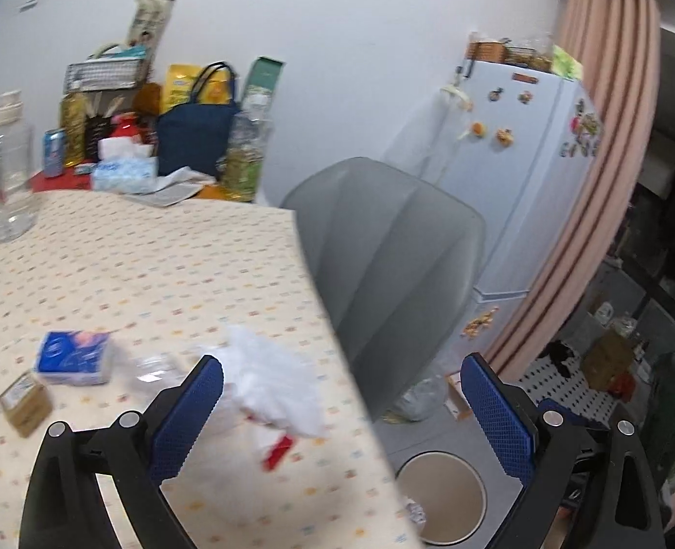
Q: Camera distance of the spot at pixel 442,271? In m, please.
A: Roughly 0.548 meters.
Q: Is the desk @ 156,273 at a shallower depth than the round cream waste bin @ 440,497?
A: Yes.
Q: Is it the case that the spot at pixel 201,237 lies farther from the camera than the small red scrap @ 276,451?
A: Yes.
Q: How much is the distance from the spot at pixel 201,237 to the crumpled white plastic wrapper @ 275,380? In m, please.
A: Roughly 0.298 meters.
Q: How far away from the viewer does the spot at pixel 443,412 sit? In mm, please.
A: Roughly 1219 millimeters.
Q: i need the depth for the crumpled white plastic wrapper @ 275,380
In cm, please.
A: Roughly 23.8 centimeters.
